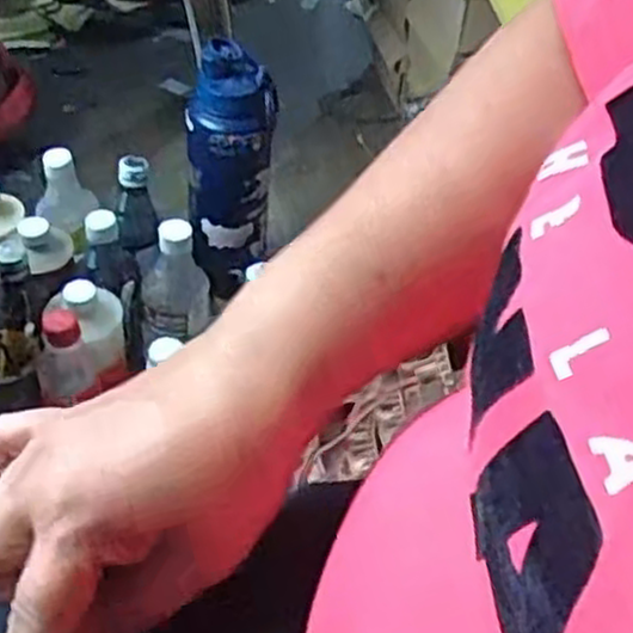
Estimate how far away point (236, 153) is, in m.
0.930
